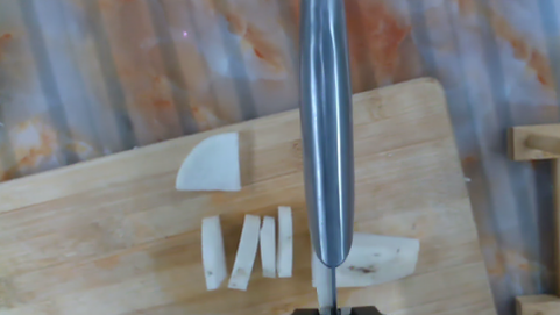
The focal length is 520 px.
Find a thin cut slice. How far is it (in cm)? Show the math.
Pixel: (210, 169)
Endpoints: (183, 162), (239, 162)
Size in the image = 239 - 183 = 56 px
True size: about 3.3 cm
Depth = focal length * true size / size in the image = 520 * 3.3 / 56 = 30.6 cm
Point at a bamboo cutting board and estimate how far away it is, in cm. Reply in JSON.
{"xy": [85, 294], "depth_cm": 33.6}
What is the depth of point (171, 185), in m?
0.329
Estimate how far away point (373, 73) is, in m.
0.339
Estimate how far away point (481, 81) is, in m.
0.339
